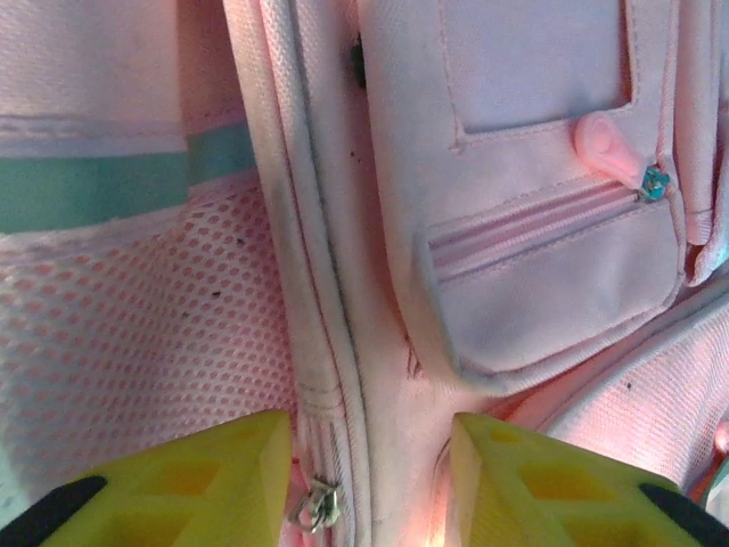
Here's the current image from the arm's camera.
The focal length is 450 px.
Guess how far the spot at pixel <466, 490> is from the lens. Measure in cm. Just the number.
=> 8.0
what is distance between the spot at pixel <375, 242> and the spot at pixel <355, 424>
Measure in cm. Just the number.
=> 4.2
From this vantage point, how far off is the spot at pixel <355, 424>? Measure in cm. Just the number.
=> 10.2
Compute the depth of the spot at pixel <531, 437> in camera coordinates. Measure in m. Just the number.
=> 0.077
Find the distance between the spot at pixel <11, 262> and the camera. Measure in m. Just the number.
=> 0.065
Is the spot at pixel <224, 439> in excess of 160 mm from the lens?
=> no
